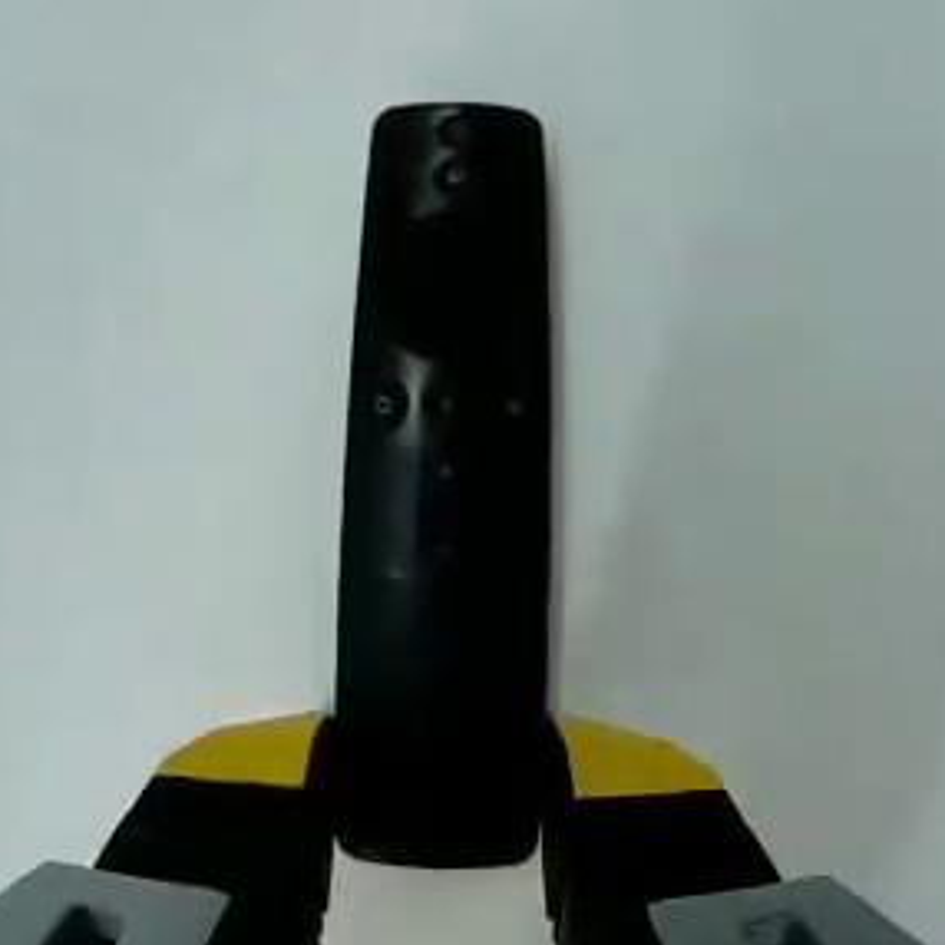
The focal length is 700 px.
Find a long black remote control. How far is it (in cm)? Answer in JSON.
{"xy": [431, 751], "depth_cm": 10.0}
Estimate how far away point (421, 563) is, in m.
0.108
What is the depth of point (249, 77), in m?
0.159
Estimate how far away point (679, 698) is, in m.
0.123
